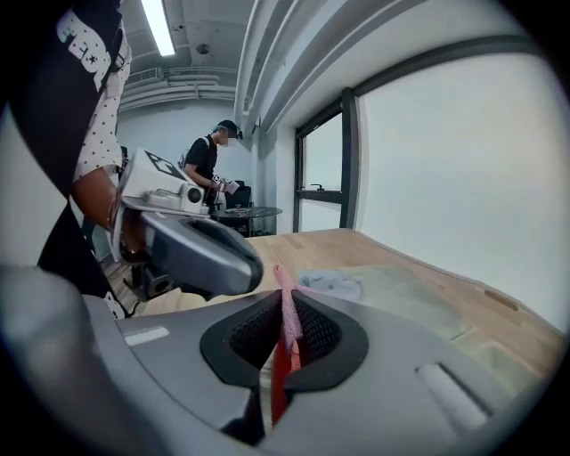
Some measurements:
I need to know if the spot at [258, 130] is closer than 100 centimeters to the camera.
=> No.
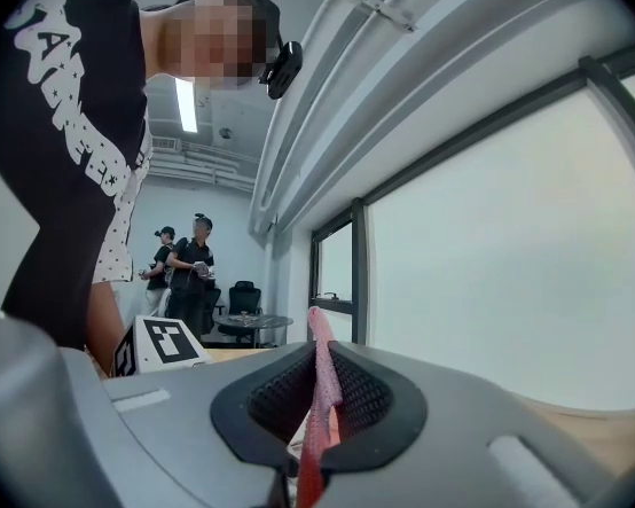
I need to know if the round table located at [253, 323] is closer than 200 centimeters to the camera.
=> Yes.
